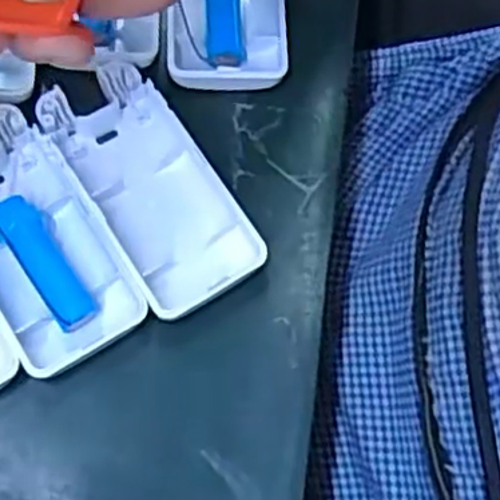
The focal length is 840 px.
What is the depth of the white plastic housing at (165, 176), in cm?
29.8
